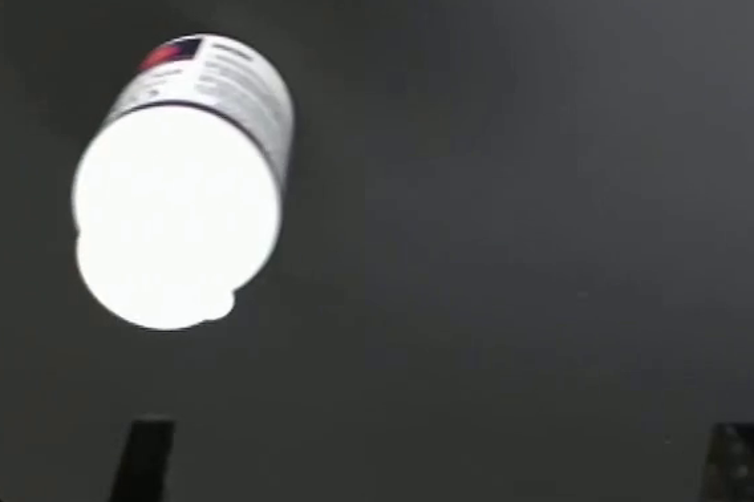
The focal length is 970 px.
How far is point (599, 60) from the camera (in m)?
0.30
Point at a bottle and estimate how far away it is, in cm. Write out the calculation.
Location: (178, 191)
Endpoints: (98, 129), (278, 240)
Size in pixels = sqrt((278 - 98)**2 + (240 - 129)**2) = 211 px
True size ~ 5.6 cm
Distance = focal length * true size / size in pixels = 970 * 5.6 / 211 = 25.7 cm
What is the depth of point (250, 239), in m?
0.25
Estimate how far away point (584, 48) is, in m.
0.30
